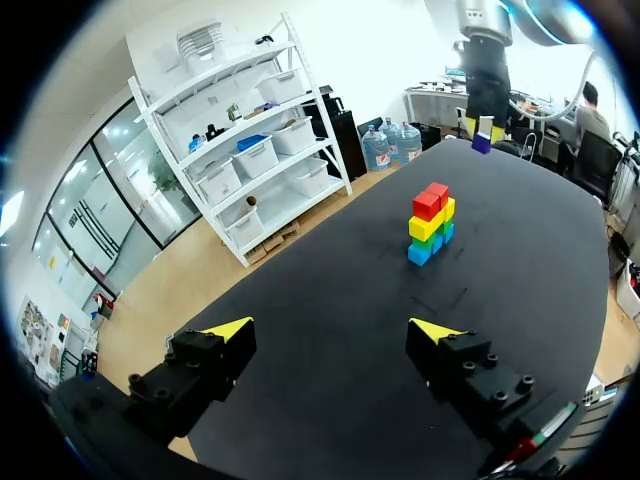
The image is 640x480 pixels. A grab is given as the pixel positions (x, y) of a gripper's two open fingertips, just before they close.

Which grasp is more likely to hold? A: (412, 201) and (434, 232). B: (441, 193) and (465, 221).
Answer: A

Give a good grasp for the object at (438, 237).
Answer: [[409, 215], [458, 203]]

